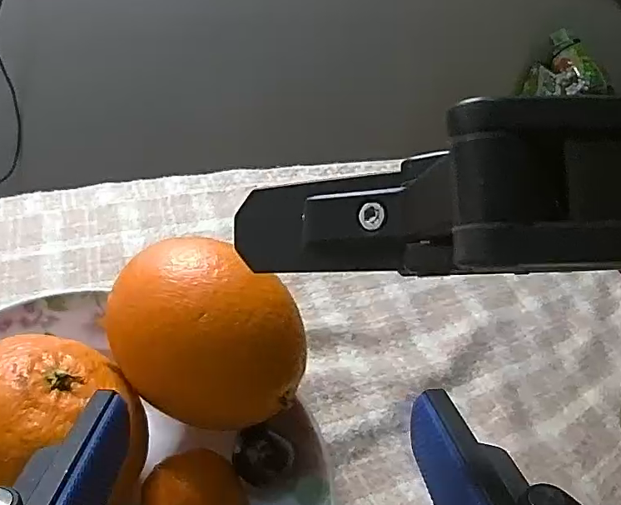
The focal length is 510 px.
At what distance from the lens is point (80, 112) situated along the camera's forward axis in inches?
21.40

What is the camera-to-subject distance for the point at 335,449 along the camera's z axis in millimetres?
217

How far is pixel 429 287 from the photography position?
0.310m

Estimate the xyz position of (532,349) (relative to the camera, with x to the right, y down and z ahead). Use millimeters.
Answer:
(136, 58, 289)

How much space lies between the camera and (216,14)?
1.751ft

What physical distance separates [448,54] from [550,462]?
638 mm

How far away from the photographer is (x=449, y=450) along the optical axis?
0.306ft

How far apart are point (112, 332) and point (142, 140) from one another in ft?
1.620

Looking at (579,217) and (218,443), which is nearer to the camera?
(579,217)

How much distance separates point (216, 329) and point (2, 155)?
52.1cm

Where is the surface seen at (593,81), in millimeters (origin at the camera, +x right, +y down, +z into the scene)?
(481, -288, 736)

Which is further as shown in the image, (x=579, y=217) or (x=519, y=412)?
(x=519, y=412)

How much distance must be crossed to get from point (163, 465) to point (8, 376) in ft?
0.200

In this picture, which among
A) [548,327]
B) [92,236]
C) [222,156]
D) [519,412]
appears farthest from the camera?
[222,156]

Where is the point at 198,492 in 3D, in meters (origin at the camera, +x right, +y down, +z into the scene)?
(-0.036, 0.080, 0.154)

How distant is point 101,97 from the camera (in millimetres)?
542

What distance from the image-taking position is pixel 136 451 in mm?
154

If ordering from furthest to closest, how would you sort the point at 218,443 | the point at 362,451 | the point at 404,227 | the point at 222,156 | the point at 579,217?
the point at 222,156 → the point at 362,451 → the point at 218,443 → the point at 404,227 → the point at 579,217

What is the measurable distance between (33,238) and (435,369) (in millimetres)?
241

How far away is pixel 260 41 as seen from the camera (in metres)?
0.582

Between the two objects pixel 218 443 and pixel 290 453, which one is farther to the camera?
pixel 218 443

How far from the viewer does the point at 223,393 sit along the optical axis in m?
0.157

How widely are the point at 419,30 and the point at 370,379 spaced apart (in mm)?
574
